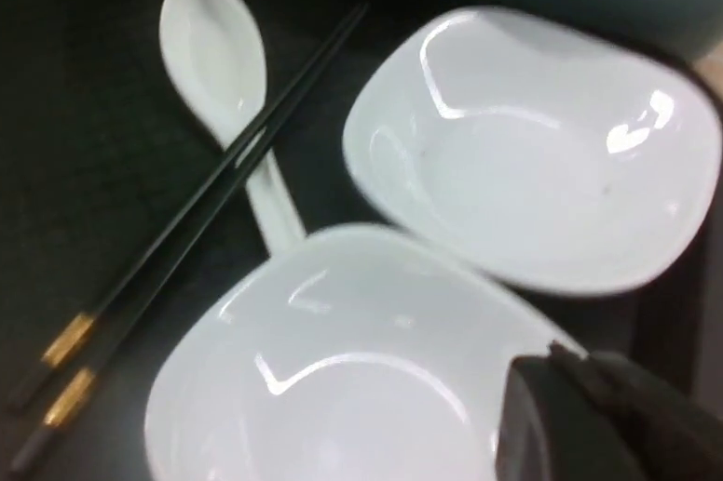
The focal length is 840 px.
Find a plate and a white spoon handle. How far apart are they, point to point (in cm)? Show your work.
Plate: pixel (532, 142), depth: about 36.4 cm
White spoon handle: pixel (275, 212), depth: about 34.0 cm
Offset across the image: about 11.5 cm
Depth offset = 36.4 - 34.0 = 2.4 cm
Total distance = sqrt(offset across the image^2 + depth offset^2) = sqrt(11.5^2 + 2.4^2) = 11.7 cm
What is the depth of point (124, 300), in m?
0.319
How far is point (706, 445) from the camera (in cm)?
8.9
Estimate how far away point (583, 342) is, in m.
0.312
